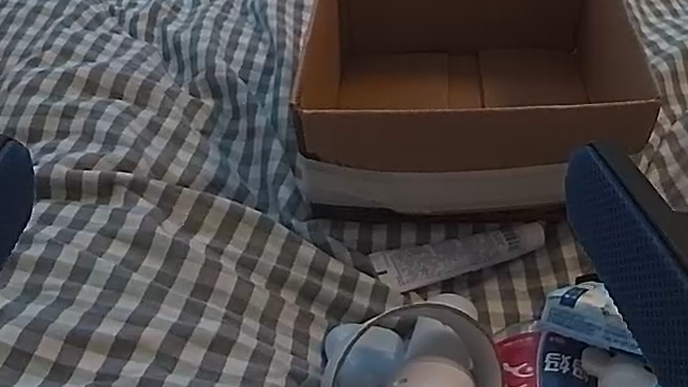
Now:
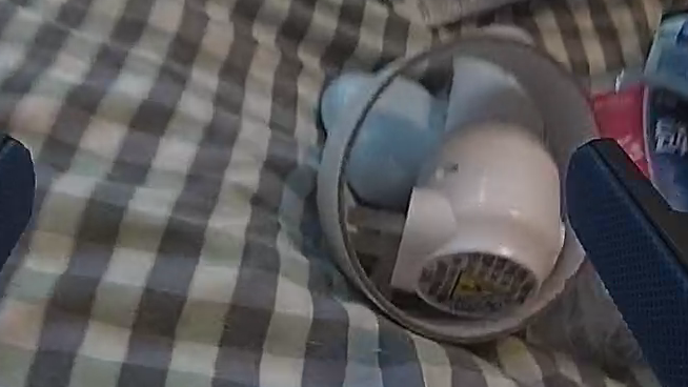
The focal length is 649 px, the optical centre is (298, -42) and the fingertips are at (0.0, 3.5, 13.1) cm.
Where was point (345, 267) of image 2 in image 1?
out of view
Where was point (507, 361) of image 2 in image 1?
out of view
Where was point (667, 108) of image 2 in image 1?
[557, 344]
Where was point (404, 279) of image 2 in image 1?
out of view
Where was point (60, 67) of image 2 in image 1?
[162, 312]
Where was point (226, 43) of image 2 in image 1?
[264, 301]
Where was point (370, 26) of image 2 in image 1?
[361, 291]
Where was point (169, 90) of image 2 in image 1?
[230, 329]
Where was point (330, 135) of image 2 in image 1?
[329, 359]
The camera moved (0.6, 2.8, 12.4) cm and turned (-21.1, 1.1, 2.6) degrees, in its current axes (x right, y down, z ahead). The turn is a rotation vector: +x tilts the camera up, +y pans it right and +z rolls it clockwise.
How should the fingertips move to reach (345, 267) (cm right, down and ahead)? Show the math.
In image 1: out of view, so can't triangulate
Depth by eye ≈ 15.5 cm
Right of the camera ≈ 1.2 cm
Down from the camera ≈ 8.0 cm
Offset = (right, down, depth) - fingertips = (1.2, 8.0, 15.5) - (0.0, 3.5, 13.1) = (1.2, 4.5, 2.4) cm
Would the fingertips close on that exact spot? no
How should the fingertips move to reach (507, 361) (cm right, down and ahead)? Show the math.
In image 1: out of view, so can't triangulate
Depth by eye ≈ 14.6 cm
Right of the camera ≈ 5.7 cm
Down from the camera ≈ 11.0 cm
Offset = (right, down, depth) - fingertips = (5.7, 11.0, 14.6) - (0.0, 3.5, 13.1) = (5.7, 7.5, 1.5) cm
Would the fingertips close on that exact spot? no
